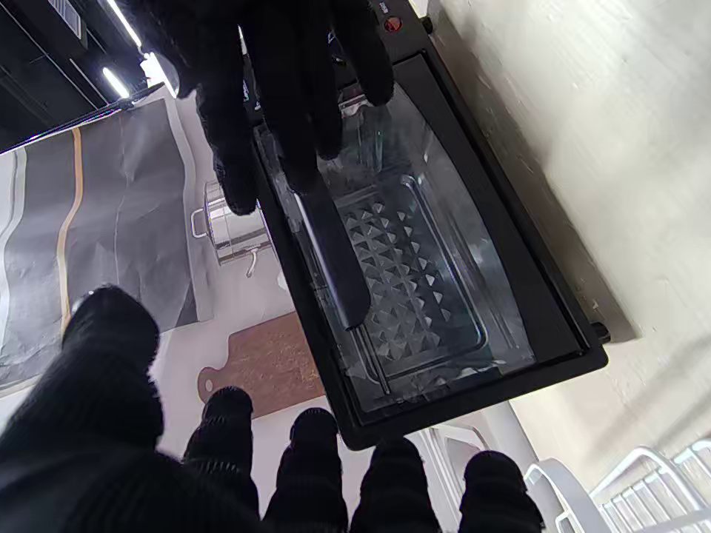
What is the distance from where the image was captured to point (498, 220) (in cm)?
30.2

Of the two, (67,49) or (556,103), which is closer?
(556,103)

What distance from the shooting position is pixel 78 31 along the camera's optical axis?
3.362 meters

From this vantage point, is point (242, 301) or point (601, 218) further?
point (242, 301)

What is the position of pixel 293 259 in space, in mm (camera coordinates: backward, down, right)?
(-293, -5, -46)

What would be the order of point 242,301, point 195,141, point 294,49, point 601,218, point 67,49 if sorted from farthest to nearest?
point 67,49 > point 195,141 > point 242,301 > point 601,218 > point 294,49

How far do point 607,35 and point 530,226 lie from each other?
121 millimetres

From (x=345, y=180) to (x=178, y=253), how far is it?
0.552 metres

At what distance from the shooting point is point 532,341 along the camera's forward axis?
0.282m

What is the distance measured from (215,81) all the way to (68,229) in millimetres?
883

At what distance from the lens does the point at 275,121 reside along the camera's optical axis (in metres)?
0.185

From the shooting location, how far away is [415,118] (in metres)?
0.327

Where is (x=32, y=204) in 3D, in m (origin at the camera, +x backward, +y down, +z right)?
(-0.924, -0.153, -0.796)

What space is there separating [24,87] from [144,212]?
366.1cm

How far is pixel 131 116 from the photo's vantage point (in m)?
0.976

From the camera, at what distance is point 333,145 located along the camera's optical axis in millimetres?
209

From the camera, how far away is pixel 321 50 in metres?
0.186
